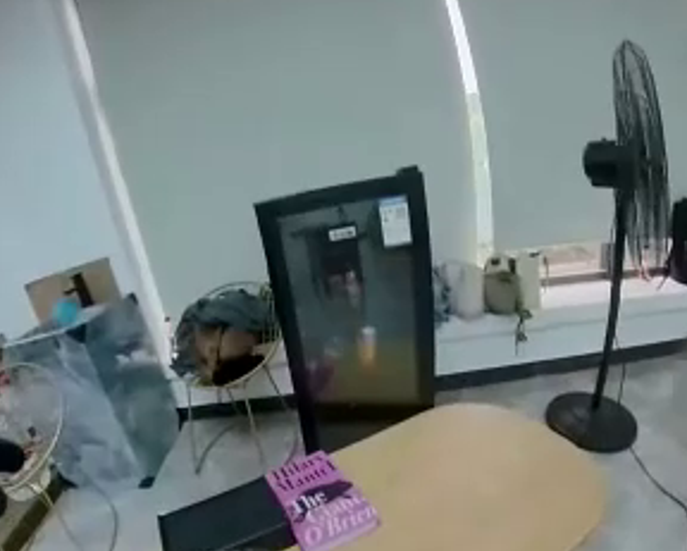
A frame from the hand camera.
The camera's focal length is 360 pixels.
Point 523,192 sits 1.83 m from the camera.
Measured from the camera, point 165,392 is 1.63 m away.
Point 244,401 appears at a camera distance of 1.76 m.
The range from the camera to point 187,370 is 1.32 m.
